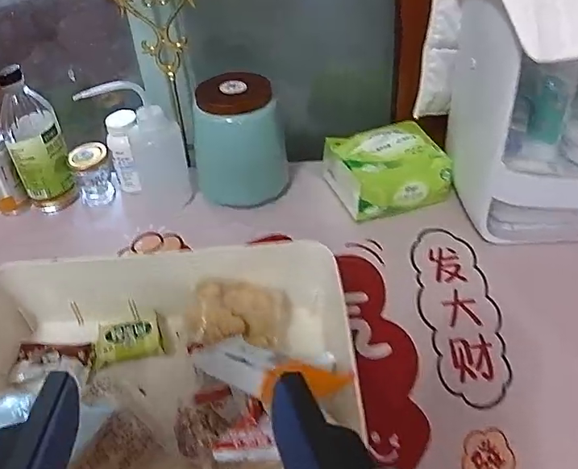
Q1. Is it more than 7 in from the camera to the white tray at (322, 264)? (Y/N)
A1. Y.

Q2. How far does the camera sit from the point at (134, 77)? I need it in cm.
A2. 59.7 cm.

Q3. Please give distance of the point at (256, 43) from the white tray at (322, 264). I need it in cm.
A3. 31.6 cm.

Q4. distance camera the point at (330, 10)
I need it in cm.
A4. 56.1 cm.

